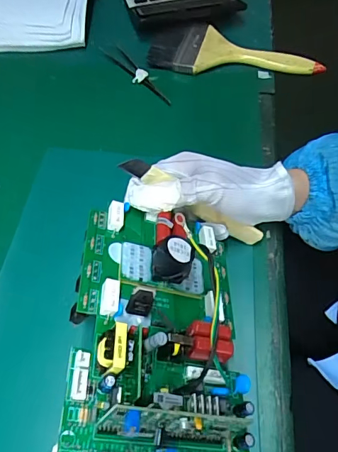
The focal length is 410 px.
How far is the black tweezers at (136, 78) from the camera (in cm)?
49.7
